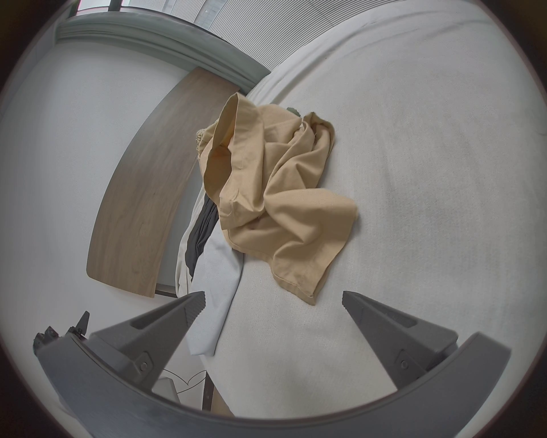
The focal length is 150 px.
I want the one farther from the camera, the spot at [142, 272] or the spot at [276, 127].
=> I think the spot at [142, 272].
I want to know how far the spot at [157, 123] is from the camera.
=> Roughly 60.6 centimeters.
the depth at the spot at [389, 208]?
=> About 10.4 centimeters.
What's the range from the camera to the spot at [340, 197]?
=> Around 12.0 centimeters.
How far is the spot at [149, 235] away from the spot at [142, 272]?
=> Roughly 19.2 centimeters.
